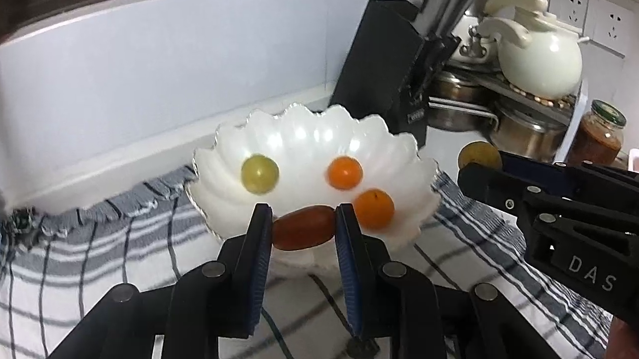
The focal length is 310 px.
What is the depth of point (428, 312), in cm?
5.6
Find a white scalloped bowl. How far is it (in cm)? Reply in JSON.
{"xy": [302, 140], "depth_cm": 44.8}
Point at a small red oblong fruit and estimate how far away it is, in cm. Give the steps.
Position in the image: (302, 228)
Opposite edges: (299, 209), (308, 247)
Size in the image = sqrt((308 - 299)**2 + (247 - 209)**2) = 39 px
Real size ~ 1.6 cm
Distance = focal length * real size / size in the image = 310 * 1.6 / 39 = 12.7 cm
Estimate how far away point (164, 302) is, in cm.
6.4
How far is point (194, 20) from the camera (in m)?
0.365
